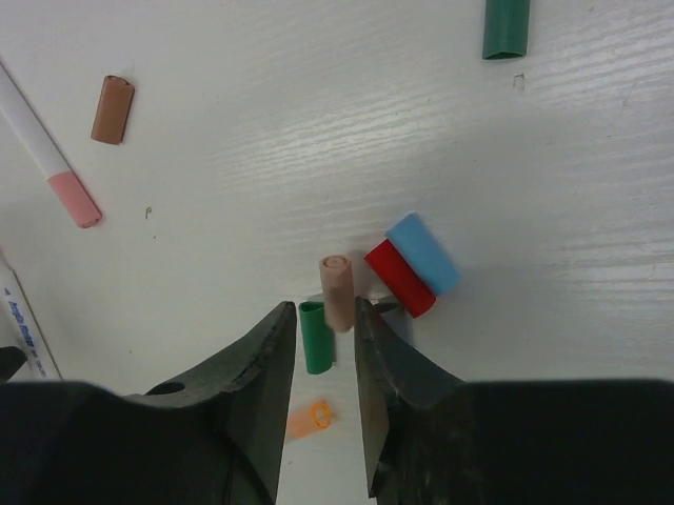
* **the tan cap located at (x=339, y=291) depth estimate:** 162 mm
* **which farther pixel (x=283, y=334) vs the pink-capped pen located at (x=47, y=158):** the pink-capped pen located at (x=47, y=158)
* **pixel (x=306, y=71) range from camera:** 157 mm
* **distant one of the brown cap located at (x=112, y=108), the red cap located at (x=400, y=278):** the brown cap
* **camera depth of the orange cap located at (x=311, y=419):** 195 mm
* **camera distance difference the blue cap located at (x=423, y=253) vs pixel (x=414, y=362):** 61 mm
